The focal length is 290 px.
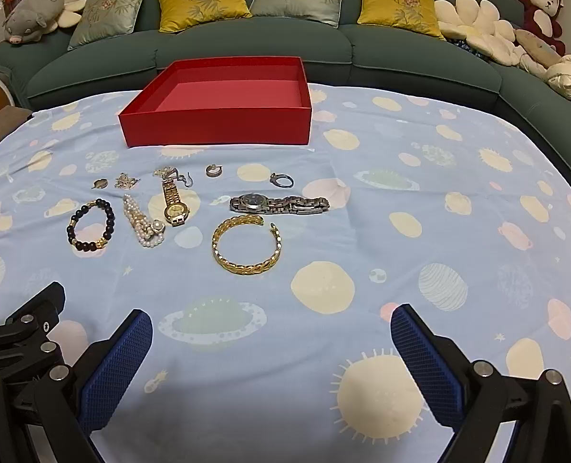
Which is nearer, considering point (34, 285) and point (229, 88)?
point (34, 285)

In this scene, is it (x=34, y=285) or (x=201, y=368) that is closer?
(x=201, y=368)

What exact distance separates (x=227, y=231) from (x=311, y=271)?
8.0 centimetres

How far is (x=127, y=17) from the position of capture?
96.7 centimetres

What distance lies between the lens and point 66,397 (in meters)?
0.052

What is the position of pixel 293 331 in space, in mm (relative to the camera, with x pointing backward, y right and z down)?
(-192, 6, 68)

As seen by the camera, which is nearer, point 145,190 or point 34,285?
point 34,285

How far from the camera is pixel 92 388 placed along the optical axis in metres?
0.059

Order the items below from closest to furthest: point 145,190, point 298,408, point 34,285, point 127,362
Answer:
point 127,362 → point 298,408 → point 34,285 → point 145,190

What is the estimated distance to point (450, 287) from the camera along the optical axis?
0.708ft

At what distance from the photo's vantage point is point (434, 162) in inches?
13.30

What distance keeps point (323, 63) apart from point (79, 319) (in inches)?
39.24

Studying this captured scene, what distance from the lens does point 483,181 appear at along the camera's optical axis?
0.319 metres

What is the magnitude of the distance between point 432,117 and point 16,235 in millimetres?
627

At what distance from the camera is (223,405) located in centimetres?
15.5

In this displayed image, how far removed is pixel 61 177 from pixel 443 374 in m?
0.425

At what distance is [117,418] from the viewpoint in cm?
13.7

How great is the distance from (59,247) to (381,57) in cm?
106.0

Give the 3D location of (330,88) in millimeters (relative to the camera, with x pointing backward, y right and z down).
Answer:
(-476, 84, -254)

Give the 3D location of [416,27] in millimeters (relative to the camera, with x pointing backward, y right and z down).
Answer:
(-1000, 615, -916)

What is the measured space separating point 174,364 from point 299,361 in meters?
0.082

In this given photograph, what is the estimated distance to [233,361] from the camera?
175 mm

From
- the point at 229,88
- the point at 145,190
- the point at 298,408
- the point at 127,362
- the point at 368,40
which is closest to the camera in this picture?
the point at 127,362
